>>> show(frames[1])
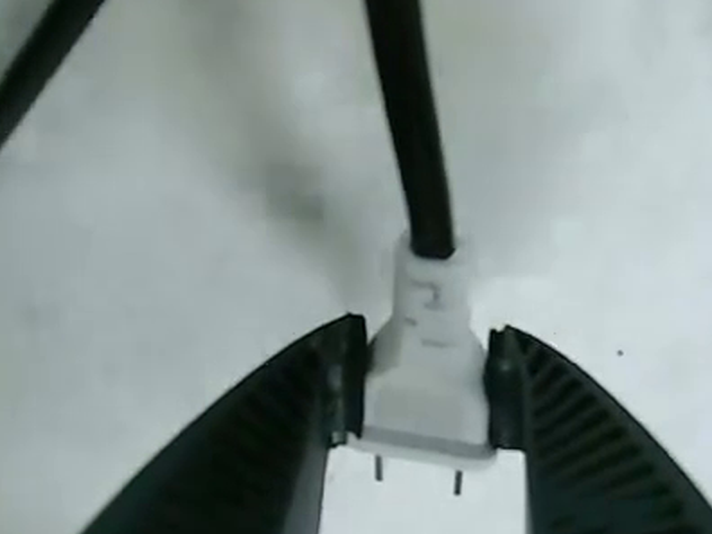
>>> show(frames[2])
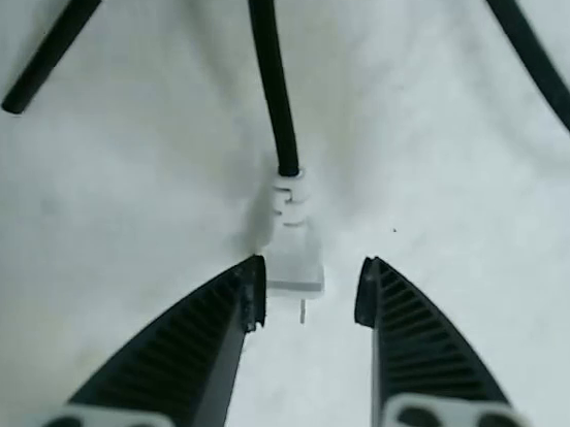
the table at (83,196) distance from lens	137 mm
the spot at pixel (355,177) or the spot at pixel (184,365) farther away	the spot at pixel (355,177)
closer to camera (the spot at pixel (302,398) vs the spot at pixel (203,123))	the spot at pixel (203,123)
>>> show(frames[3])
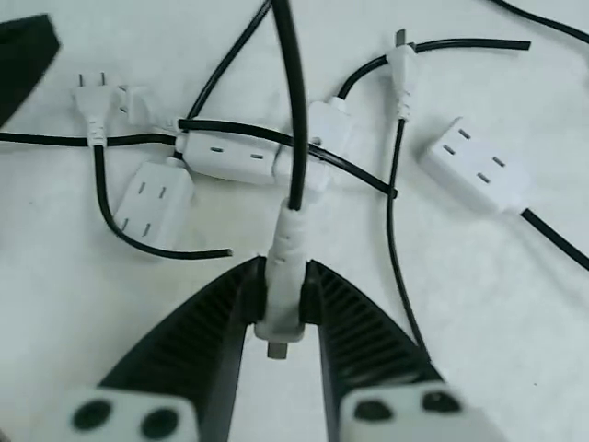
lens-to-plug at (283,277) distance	125 mm
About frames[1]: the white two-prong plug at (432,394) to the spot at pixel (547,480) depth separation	22 mm
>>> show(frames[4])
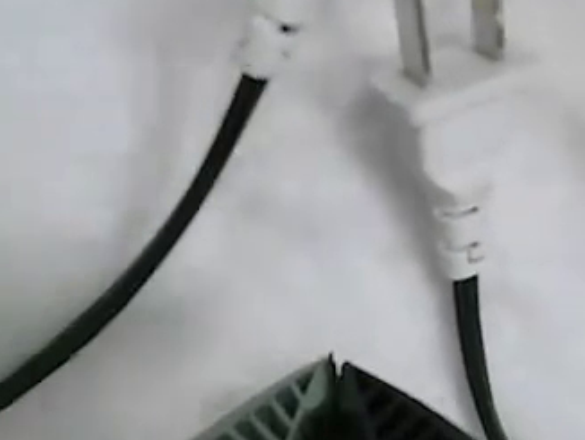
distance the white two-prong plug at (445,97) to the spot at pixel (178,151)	39 mm
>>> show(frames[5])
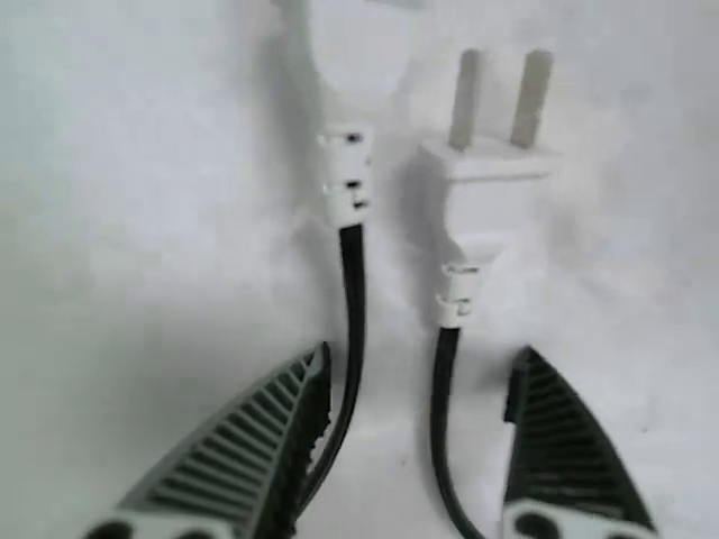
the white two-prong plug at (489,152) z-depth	90 mm
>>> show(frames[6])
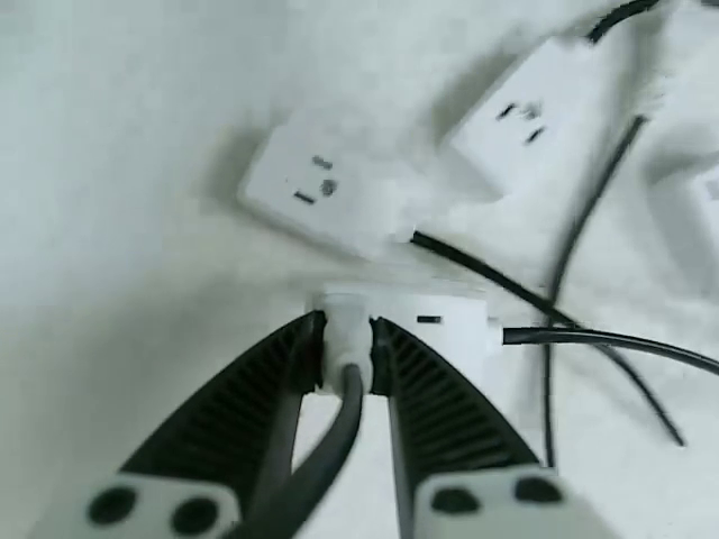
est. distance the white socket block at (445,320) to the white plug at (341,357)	36 mm
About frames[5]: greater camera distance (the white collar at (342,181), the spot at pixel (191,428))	the spot at pixel (191,428)
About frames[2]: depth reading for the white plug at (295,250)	141 mm
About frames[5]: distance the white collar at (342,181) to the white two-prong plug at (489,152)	26 mm
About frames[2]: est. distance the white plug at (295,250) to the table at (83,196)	64 mm
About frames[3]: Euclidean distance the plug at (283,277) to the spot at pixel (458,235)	134 mm
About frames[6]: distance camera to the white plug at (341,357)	125 mm
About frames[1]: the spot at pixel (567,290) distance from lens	132 mm
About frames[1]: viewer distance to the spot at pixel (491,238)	128 mm
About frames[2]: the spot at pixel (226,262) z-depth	147 mm
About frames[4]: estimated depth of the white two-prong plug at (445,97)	117 mm
